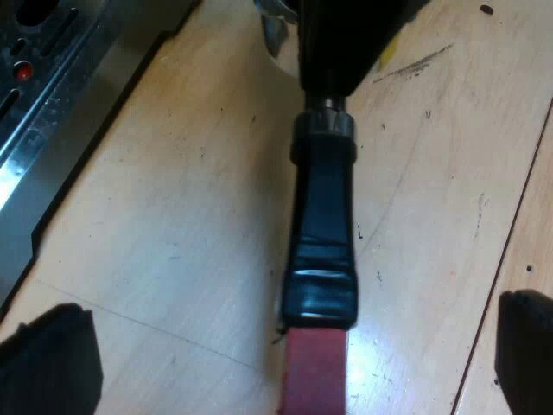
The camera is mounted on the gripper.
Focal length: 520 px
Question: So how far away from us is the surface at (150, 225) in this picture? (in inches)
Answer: About 12 inches.

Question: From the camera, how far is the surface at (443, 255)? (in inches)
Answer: About 12 inches.

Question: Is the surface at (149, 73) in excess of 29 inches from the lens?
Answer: No.

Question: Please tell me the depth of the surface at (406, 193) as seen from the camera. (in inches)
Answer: About 13 inches.

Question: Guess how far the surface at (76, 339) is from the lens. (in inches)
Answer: About 4 inches.

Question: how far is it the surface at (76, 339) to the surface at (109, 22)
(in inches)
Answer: About 10 inches.

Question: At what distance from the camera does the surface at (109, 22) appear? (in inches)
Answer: About 12 inches.

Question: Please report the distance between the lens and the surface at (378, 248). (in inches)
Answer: About 12 inches.

